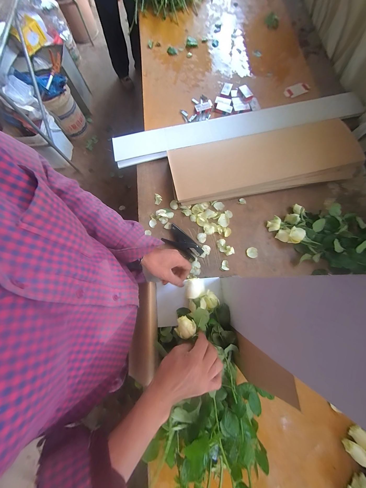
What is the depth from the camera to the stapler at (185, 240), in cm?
59.6
